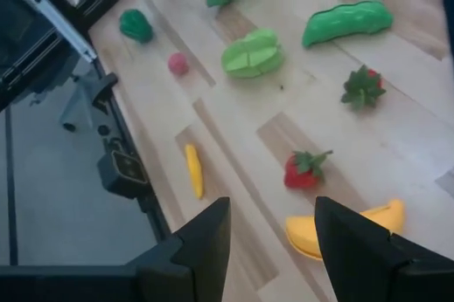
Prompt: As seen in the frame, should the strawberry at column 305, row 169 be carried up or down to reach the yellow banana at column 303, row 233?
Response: down

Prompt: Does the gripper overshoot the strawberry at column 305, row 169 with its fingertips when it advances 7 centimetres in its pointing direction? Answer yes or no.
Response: no

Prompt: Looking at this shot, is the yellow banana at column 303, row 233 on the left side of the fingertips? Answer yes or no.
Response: no

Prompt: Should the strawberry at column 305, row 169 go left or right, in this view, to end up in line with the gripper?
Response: left

